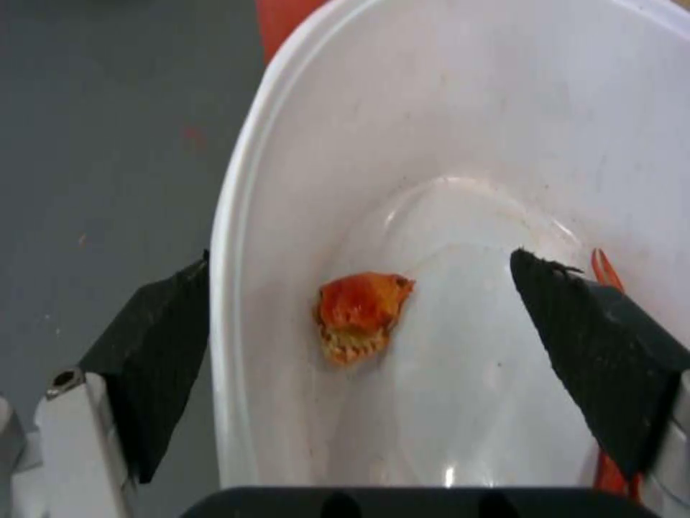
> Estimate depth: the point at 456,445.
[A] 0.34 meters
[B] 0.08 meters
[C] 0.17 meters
[C] 0.17 meters
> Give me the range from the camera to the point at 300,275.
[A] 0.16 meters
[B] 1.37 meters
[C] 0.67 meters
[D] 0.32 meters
[A] 0.16 meters
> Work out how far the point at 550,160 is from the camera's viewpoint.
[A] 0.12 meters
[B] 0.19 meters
[B] 0.19 meters
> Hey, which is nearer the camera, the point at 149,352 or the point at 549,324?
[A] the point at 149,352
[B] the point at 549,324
[A] the point at 149,352
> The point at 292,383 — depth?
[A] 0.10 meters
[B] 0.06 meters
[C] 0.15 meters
[C] 0.15 meters
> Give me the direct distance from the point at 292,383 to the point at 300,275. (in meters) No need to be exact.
0.04 meters
